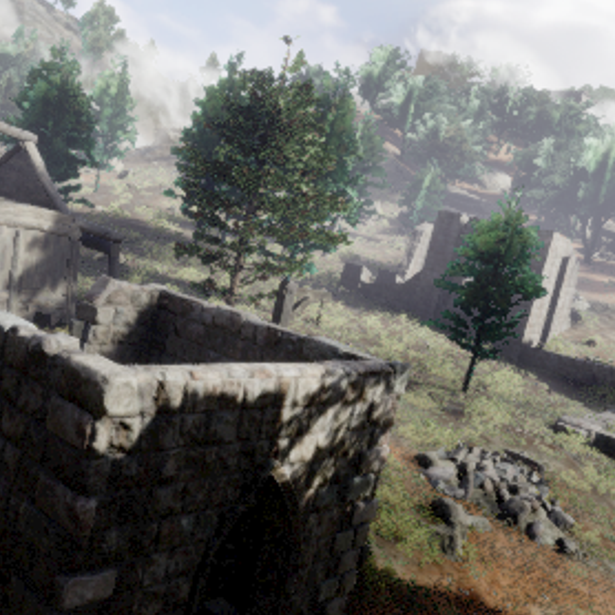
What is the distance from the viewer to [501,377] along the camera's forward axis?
32.7 meters

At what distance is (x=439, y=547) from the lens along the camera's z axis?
16445 millimetres

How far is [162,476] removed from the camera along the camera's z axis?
25.3ft

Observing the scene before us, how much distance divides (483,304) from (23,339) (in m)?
23.6

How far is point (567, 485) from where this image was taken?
23437mm

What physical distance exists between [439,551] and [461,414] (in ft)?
37.2

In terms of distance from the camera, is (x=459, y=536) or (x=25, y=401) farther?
(x=459, y=536)

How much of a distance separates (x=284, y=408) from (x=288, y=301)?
7.00 m

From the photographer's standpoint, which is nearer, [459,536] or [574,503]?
[459,536]

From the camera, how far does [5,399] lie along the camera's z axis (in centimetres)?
778

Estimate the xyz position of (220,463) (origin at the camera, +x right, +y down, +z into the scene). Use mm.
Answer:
(-1082, 1874, 8446)

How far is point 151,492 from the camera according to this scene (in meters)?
7.62

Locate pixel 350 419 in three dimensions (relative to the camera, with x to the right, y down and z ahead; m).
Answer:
(0.55, 1.63, 10.57)

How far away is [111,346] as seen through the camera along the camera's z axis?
13741 mm

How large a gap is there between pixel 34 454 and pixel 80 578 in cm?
139

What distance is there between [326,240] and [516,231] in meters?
7.60

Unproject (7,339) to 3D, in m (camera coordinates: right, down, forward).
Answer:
(-3.51, 0.38, 7.80)

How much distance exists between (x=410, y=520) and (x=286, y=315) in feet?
17.5

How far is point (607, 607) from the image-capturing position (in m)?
16.4

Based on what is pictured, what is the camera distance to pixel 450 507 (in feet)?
58.2

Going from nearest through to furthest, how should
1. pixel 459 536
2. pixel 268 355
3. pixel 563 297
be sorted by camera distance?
pixel 268 355 < pixel 459 536 < pixel 563 297

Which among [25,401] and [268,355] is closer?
[25,401]

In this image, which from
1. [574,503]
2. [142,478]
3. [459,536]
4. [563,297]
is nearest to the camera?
[142,478]
